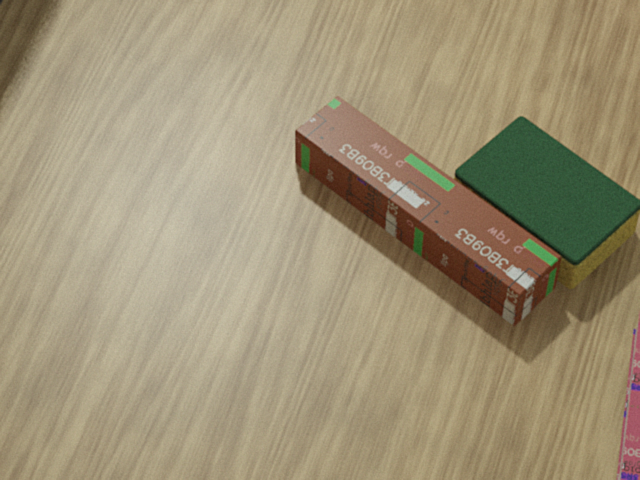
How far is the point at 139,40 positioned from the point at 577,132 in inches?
12.78

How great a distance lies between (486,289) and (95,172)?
28.7 centimetres

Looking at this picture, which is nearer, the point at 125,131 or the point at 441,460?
the point at 441,460

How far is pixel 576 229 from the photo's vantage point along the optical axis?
4.300ft

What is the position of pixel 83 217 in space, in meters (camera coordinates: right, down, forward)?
(-0.161, -0.015, 1.354)

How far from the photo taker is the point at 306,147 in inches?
53.44

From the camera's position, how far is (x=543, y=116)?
1.411m

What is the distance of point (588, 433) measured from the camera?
1.259 meters

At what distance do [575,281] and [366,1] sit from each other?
0.292m

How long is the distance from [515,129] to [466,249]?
0.110 meters

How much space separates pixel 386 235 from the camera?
134.8 centimetres

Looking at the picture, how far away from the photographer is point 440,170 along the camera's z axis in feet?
4.379

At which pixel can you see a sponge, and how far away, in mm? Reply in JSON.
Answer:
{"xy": [552, 196], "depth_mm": 1327}

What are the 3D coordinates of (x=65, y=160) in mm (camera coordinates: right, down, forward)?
(-177, -55, 1383)

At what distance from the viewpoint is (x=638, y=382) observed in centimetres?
124.1

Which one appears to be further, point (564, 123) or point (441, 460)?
point (564, 123)

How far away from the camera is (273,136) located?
4.586 feet
